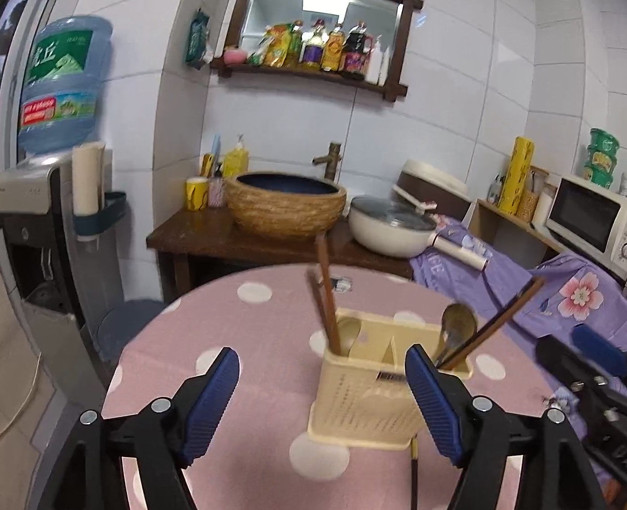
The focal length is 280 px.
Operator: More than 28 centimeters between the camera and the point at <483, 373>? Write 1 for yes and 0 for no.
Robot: 1
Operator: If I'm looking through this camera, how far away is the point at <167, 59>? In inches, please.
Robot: 22.3 inches
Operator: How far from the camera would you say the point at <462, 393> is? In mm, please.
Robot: 74 millimeters
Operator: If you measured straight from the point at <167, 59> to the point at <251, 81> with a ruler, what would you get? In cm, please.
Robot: 43.7 centimeters
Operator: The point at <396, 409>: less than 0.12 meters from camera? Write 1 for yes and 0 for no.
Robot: 0
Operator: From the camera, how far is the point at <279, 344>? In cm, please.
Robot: 43.6 centimeters
